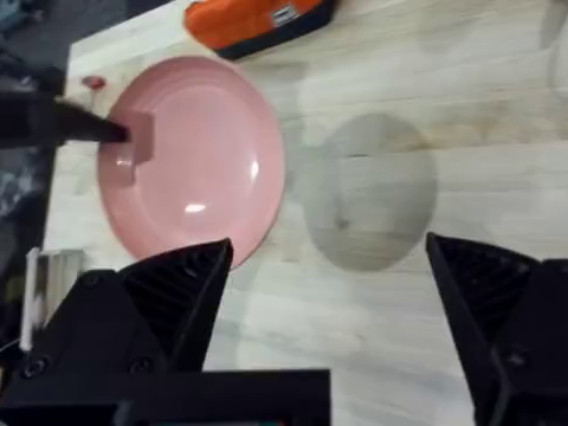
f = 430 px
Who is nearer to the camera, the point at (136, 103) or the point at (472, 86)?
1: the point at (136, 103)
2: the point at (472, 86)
1: the point at (136, 103)

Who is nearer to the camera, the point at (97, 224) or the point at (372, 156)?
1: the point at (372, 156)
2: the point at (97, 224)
1: the point at (372, 156)

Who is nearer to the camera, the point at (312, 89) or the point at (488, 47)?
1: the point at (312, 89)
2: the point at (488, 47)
2: the point at (488, 47)

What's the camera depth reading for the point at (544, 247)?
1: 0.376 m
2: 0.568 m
1: 0.376 m

